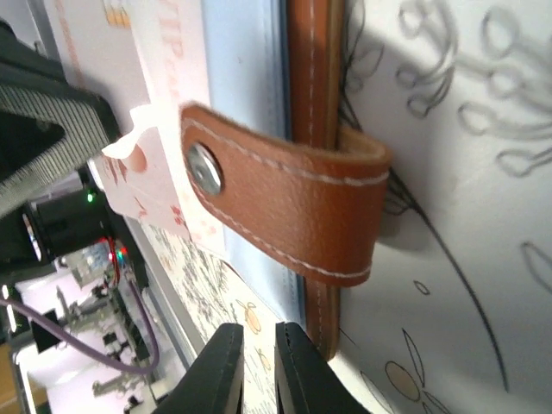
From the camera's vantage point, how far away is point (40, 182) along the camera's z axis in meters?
0.125

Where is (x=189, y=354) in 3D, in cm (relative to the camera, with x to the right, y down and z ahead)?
(-7.1, 12.1, 29.7)

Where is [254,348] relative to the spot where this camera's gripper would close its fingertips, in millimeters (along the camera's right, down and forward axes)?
(-6, 23, 56)

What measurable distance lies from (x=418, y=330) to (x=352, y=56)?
4.8 centimetres

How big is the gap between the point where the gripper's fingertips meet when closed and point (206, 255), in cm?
7.5

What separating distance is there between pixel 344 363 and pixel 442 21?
0.078m

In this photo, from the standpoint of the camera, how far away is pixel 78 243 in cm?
36.7

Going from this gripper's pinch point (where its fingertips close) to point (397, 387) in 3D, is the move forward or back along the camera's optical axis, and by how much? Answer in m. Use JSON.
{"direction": "back", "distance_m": 0.017}

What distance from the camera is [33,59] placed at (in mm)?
120

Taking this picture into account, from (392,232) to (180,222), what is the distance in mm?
76

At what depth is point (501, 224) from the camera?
47mm

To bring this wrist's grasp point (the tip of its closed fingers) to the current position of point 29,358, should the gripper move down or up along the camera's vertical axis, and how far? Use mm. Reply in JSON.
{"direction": "down", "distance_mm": 1365}

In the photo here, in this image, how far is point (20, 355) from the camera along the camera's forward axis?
10.586 ft

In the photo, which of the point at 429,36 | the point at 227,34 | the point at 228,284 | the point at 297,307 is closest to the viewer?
the point at 429,36

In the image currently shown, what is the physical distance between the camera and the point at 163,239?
0.232 metres

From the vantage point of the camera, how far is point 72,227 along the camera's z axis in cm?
35.8

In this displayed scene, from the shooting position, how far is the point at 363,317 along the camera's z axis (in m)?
0.079

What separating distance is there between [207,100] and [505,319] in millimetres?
70

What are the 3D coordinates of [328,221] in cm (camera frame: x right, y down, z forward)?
(0.7, 0.2, 5.2)

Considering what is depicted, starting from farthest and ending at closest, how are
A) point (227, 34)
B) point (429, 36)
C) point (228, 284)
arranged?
point (228, 284)
point (227, 34)
point (429, 36)

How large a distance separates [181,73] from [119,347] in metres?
3.951

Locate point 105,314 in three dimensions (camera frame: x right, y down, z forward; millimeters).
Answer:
(-1529, 962, 3221)

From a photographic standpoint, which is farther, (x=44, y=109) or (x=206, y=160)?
(x=44, y=109)

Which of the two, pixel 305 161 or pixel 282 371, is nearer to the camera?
pixel 305 161

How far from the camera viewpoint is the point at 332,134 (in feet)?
0.209

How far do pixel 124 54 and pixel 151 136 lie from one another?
0.074ft

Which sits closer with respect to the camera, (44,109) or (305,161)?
(305,161)
